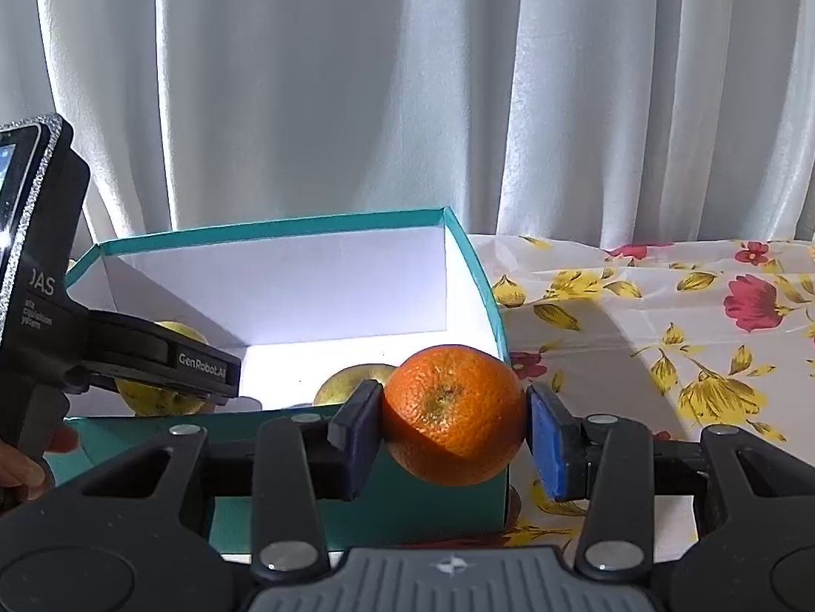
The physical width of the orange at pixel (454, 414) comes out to 3.2 centimeters.
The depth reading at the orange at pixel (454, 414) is 11.4 centimeters.
